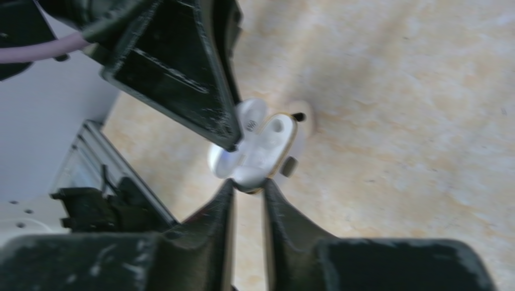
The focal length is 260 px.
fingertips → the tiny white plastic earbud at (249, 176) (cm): 0.5
